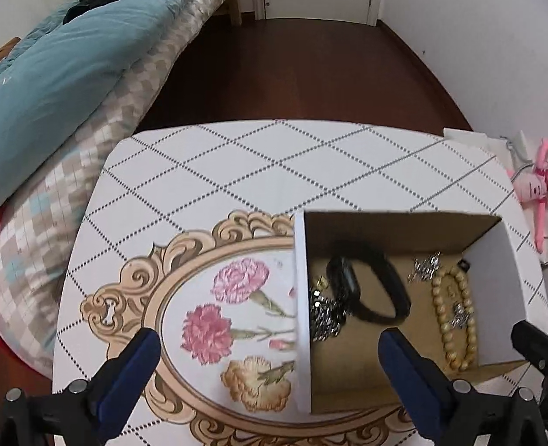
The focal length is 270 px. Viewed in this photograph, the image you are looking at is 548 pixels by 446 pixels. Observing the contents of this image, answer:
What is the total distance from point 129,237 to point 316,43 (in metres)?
1.604

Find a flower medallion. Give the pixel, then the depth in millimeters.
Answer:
(221,317), 199 millimeters

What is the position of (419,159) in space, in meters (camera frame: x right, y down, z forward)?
(0.172, -0.079, 0.277)

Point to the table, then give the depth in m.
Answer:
(265,160), 0.276 m

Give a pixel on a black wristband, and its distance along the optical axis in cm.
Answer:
(369, 286), 20.6 cm

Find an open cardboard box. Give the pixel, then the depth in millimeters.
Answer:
[302, 312], 132 millimeters

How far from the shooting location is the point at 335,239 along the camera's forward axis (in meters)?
0.192

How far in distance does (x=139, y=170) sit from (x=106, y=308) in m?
0.160

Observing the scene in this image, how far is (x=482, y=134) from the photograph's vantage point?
624 millimetres

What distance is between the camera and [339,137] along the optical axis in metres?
0.292

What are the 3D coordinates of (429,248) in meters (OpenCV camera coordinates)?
(0.138, 0.019, 0.207)

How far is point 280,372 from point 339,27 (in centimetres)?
210.5

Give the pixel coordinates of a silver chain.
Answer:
[324, 314]

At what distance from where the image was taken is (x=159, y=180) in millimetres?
269

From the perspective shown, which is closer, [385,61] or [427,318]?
[427,318]

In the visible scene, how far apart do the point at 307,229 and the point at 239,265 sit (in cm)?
7.3

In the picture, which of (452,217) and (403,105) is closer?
(452,217)

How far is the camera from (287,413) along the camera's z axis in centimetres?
16.1

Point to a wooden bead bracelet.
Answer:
[454,317]

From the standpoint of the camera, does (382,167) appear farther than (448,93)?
No

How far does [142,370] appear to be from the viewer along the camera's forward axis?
8.2cm

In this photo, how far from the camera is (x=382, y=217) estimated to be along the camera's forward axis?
0.166 metres

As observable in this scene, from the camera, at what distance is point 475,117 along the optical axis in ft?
2.678
